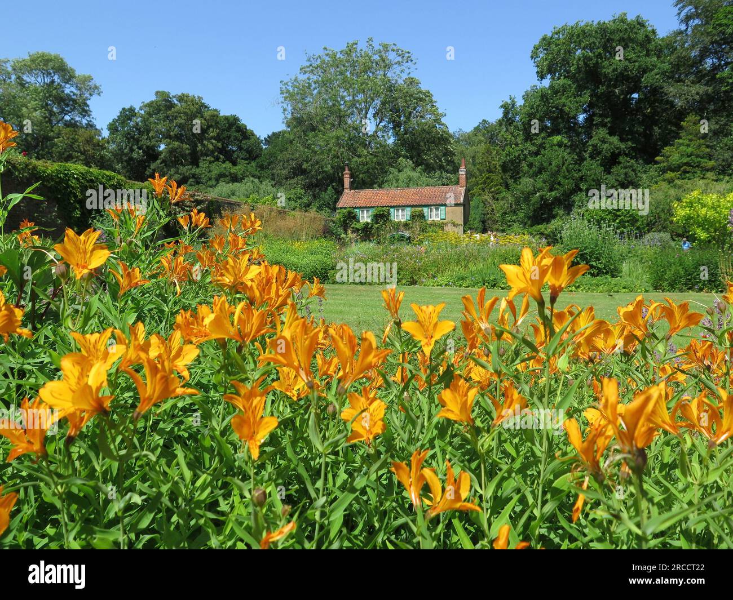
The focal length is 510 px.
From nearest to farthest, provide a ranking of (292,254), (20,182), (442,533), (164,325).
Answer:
(442,533)
(164,325)
(20,182)
(292,254)

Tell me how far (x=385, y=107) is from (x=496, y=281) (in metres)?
31.9

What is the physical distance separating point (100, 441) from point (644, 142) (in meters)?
38.1

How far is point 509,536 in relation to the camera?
0.81 meters

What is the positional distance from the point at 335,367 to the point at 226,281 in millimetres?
467

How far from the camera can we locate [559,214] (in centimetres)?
3016

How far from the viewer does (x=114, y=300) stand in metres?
1.65

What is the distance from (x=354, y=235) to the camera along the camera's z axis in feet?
82.4

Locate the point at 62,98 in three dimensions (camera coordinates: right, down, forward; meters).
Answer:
(-26.54, -17.56, 44.34)

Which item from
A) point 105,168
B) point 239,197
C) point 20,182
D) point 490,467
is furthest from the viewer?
point 105,168

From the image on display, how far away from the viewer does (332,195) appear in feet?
129

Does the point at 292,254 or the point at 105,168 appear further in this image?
the point at 105,168

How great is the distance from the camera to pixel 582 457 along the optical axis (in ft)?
2.28

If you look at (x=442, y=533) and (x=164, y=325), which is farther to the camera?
(x=164, y=325)

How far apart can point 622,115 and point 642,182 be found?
6.30 m

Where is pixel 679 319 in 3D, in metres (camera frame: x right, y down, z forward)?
(0.78, 0.05, 1.26)

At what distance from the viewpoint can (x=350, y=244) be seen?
20.0 m

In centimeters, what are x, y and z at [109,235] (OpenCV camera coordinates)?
(-115, -29, 227)

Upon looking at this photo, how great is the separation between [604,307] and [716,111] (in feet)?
94.6

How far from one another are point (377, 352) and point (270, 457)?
10.4 inches

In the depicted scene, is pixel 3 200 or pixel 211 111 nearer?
pixel 3 200

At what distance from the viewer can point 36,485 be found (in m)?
0.99

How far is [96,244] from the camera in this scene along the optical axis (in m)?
1.42
